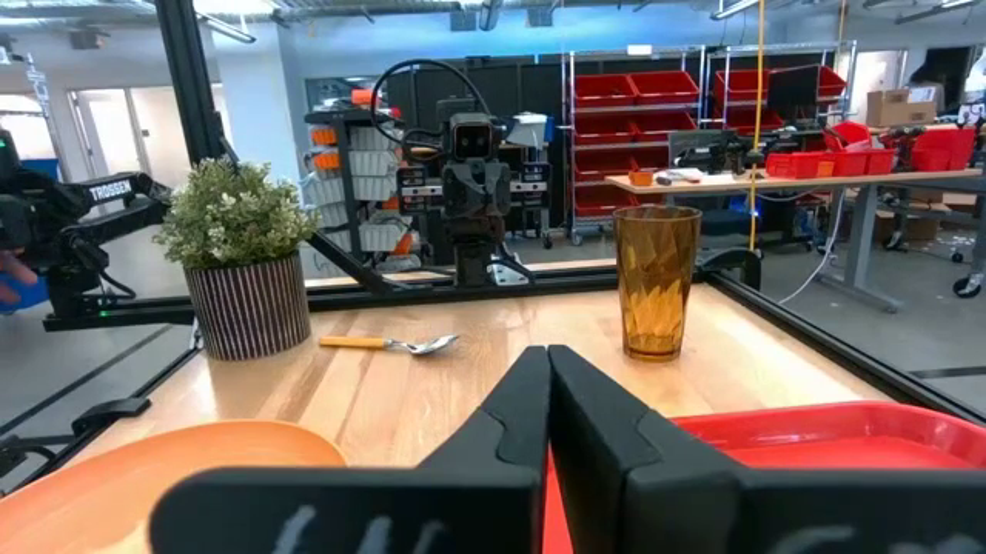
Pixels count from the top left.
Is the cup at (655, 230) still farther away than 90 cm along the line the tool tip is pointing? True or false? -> false
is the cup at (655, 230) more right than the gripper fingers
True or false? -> true
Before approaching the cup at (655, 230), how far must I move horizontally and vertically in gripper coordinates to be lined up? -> right by 14.9 cm / down by 7.1 cm
